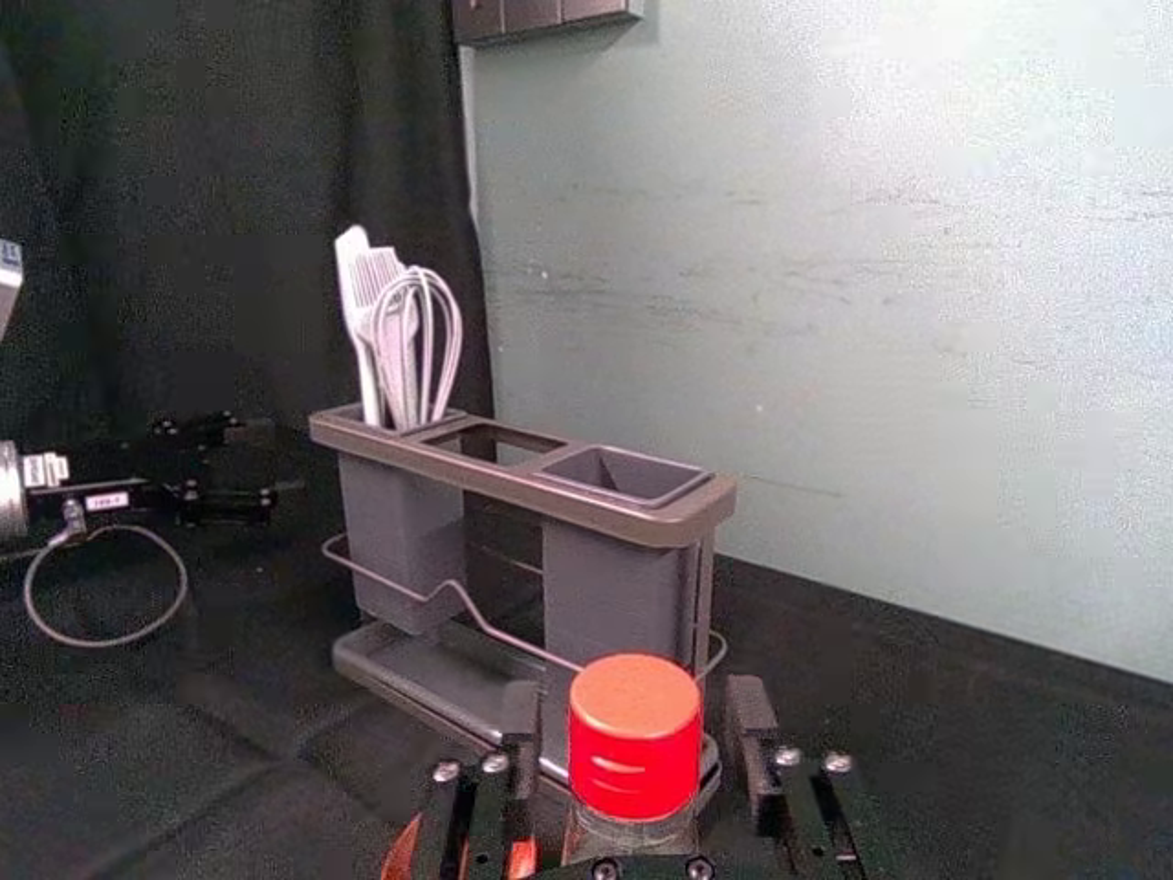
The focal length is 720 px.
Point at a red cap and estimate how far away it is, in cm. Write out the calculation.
Pixel: (636, 737)
Endpoints: (635, 653), (635, 824)
Apparent span = 824 − 653 = 171 px
Real span ≈ 3.5 cm
Depth = focal length × real span / apparent span = 720 × 3.5 / 171 = 14.7 cm
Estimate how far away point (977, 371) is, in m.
0.707
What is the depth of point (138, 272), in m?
0.807
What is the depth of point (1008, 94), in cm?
63.2
